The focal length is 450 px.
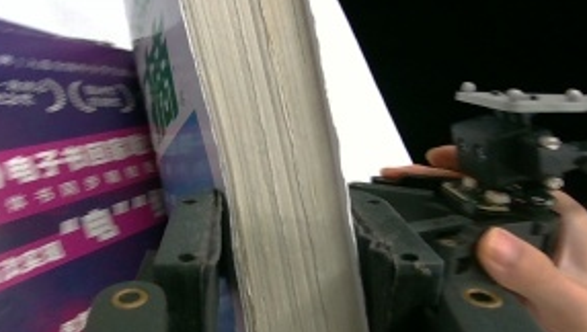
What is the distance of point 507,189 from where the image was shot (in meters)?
0.229

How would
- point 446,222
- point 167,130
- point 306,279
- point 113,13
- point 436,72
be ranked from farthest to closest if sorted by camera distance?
1. point 436,72
2. point 113,13
3. point 446,222
4. point 167,130
5. point 306,279

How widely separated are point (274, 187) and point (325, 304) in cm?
2.7

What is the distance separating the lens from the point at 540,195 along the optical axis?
0.737ft

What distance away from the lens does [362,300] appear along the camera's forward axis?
92 mm

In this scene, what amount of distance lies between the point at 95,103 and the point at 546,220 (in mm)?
209

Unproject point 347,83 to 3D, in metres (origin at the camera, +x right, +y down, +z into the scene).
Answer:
(0.056, -0.088, 0.490)

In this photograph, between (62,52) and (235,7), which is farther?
(62,52)

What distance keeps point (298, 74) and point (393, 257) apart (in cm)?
4.3

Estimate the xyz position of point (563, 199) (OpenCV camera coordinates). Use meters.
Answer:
(0.135, 0.018, 0.240)

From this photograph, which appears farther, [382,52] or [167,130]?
[382,52]

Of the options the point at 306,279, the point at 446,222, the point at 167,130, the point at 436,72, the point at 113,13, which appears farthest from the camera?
the point at 436,72

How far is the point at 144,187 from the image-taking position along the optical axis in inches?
6.89

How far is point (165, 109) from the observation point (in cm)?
15.9

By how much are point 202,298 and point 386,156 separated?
43.1cm

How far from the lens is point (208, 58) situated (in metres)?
0.096

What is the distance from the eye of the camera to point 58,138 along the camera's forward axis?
15.3 centimetres

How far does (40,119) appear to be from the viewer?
15.0 cm

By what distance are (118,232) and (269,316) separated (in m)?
0.087

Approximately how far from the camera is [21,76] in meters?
0.152

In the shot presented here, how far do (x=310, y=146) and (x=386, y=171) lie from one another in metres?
0.197

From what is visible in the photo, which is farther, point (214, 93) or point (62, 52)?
point (62, 52)

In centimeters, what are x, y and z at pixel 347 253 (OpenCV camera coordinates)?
(1.1, 1.8, 9.4)
